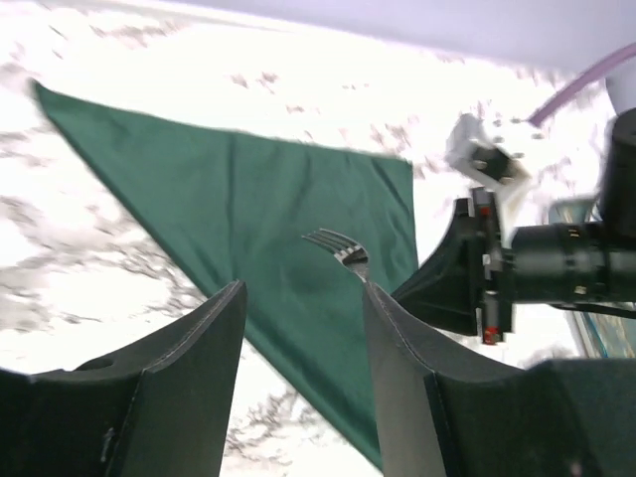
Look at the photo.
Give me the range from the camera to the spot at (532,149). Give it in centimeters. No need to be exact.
The spot at (532,149) sits about 22 cm away.
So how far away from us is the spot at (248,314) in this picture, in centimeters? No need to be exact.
It's about 43 cm away.
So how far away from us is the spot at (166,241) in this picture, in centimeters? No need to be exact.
Looks like 42 cm.
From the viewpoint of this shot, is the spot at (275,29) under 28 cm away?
no
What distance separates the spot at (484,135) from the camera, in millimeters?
223 mm from the camera.
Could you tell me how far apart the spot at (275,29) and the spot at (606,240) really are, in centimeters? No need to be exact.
51 cm
